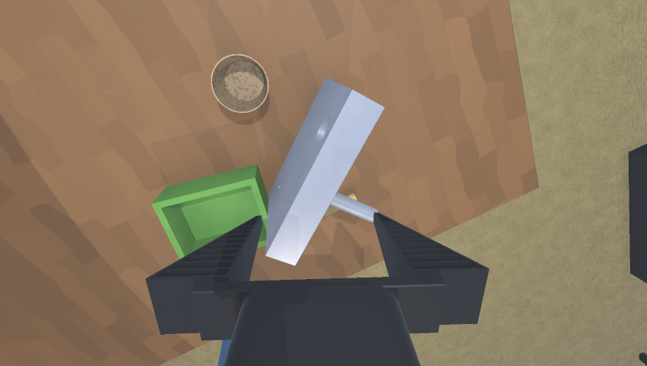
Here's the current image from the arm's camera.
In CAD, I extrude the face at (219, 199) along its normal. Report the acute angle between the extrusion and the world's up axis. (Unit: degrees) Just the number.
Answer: 0
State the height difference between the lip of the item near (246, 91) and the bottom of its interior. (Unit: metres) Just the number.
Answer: 0.036
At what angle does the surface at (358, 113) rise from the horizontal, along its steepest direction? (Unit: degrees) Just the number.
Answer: 0
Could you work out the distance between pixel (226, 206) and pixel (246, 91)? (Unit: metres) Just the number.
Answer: 0.130
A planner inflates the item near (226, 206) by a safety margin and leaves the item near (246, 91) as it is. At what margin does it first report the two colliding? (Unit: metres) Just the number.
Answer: 0.063
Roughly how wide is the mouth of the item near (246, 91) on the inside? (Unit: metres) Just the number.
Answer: 0.046
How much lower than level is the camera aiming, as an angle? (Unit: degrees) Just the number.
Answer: 66
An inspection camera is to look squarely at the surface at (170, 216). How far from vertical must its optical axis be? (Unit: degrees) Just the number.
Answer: 89
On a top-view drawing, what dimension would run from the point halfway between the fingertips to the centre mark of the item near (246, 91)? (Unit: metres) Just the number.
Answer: 0.088
